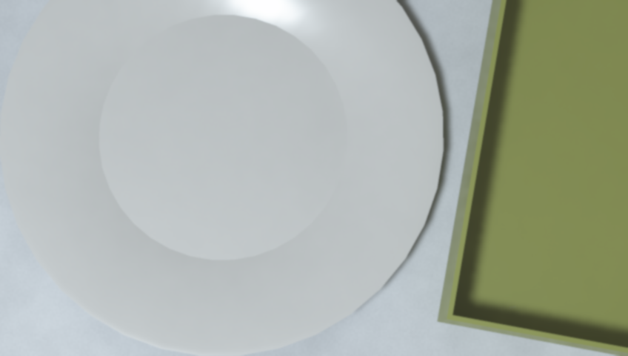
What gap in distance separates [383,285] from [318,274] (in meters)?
0.03

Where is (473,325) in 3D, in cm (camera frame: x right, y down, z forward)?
(6.9, 6.4, 55.6)

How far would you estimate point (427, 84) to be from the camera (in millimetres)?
582

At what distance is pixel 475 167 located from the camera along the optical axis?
54.9 centimetres

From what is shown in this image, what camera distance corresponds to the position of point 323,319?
0.57 meters

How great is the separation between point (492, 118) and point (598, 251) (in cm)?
7.7

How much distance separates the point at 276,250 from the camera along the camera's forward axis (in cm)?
58.2

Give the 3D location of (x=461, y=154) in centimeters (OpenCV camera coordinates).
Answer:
(6.8, -1.1, 59.2)

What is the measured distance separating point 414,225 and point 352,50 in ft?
0.28

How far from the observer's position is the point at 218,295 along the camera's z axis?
0.57 meters

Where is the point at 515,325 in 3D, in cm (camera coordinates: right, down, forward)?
(9.1, 6.6, 57.9)

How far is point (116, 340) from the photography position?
22.85 inches

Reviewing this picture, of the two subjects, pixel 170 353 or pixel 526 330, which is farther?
pixel 170 353

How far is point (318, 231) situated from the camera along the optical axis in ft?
1.91

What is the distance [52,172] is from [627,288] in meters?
0.27

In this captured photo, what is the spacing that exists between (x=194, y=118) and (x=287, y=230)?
0.07 metres

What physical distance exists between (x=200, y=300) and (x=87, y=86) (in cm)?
11.1

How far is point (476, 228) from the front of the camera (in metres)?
0.58

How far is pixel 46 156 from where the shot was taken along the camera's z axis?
580 mm

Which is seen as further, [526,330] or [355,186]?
[355,186]
